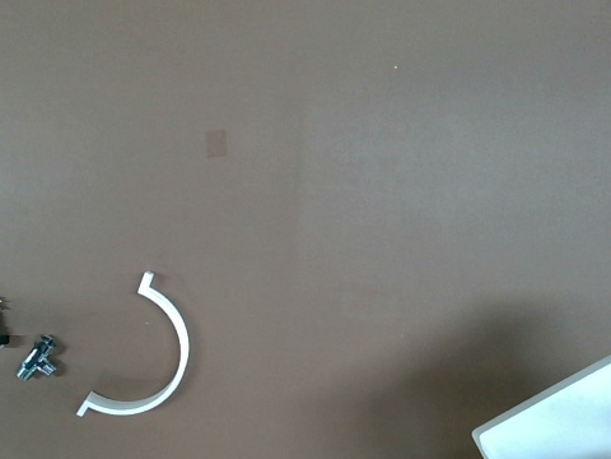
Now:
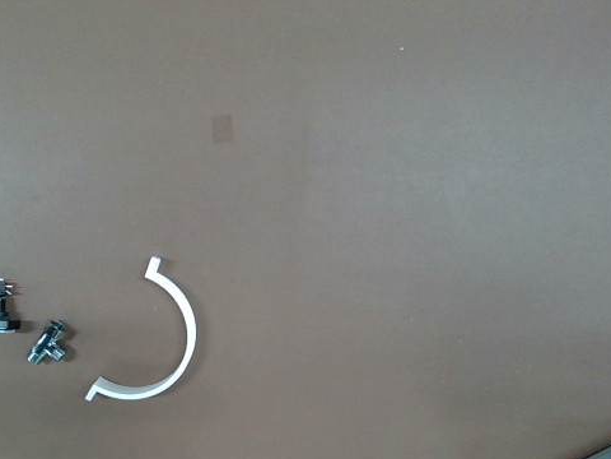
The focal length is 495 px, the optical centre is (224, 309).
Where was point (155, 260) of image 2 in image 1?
[148, 275]
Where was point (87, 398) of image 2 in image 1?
[78, 413]
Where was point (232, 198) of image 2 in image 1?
[225, 213]
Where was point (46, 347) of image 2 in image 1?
[36, 363]
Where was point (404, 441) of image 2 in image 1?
[392, 453]
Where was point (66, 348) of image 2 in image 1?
[57, 363]
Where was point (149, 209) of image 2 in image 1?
[141, 224]
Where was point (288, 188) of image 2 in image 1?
[281, 204]
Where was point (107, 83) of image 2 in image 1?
[99, 95]
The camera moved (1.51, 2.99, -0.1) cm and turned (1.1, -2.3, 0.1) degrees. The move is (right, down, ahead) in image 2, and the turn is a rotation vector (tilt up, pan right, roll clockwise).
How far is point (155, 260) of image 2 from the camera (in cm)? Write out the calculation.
Same point in image 1: (148, 275)
Lens distortion: small
Corrected for the turn = (148, 275) rotated by (-1.1, 2.3, -0.1) degrees = (168, 285)
Disparity in y = 285 - 260 = 25 px
Pixels from centre = 285 - 309 = -24 px
Depth = (focal length * move down - pixels from centre * move ahead) / disparity = (495 * 2.99 - (-24) * (-0.1)) / 25 = (1480.05 - 2.4) / 25 = 1477.65 / 25 = 59.1 cm
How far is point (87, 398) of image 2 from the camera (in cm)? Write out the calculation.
Same point in image 1: (78, 413)
Lens distortion: small
Corrected for the turn = (78, 413) rotated by (-1.1, 2.3, -0.1) degrees = (99, 422)
Disparity in y = 422 - 398 = 24 px
Pixels from centre = 422 - 309 = 113 px
Depth = (focal length * move down - pixels from centre * move ahead) / disparity = (495 * 2.99 - 113 * (-0.1)) / 24 = (1480.05 - (-11.3)) / 24 = 1491.35 / 24 = 62.1 cm
